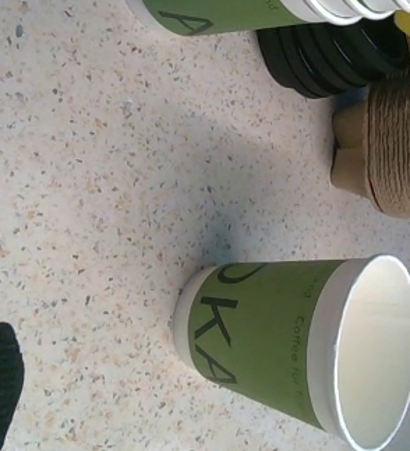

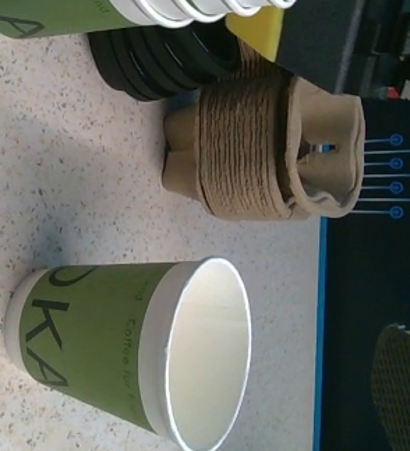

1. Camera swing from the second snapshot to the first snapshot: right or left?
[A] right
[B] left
B
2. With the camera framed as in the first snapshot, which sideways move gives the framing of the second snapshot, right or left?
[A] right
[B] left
A
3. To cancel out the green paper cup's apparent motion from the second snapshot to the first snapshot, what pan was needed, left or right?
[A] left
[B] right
B
